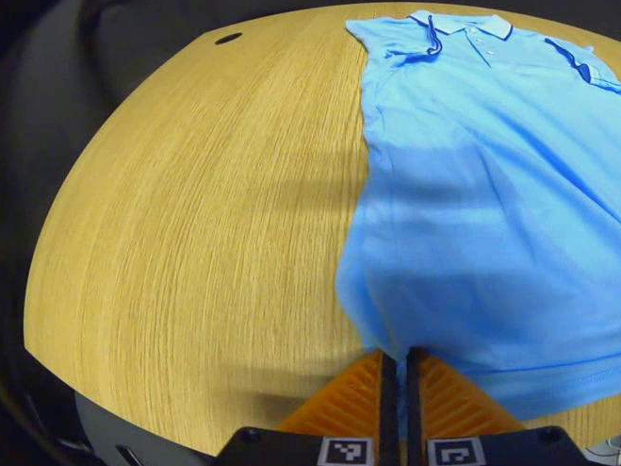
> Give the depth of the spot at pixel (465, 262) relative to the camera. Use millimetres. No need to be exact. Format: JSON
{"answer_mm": 141}
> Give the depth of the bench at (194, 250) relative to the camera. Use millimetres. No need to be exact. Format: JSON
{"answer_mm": 205}
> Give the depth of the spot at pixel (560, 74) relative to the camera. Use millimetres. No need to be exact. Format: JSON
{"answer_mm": 213}
